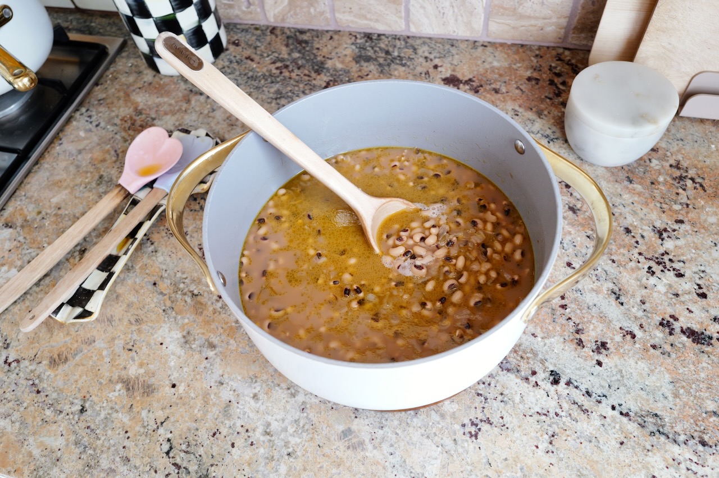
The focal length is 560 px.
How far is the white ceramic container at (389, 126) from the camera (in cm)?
48.3
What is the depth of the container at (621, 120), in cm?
58.0
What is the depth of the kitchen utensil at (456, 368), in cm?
48.3
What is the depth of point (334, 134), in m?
0.421
